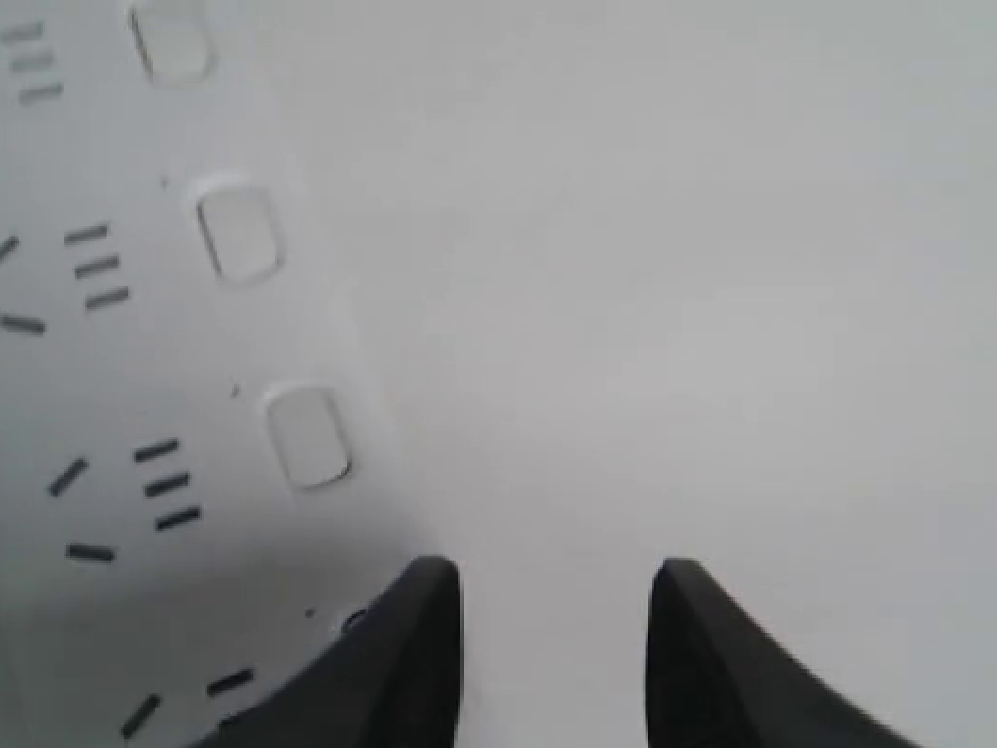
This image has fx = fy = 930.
- Checking alignment with the power strip at (115, 377): does the arm go left or right?
- left
- What is the projected distance from the fingertips to the power strip at (115, 377) along the approach direction (centimetres)?
- 6 centimeters
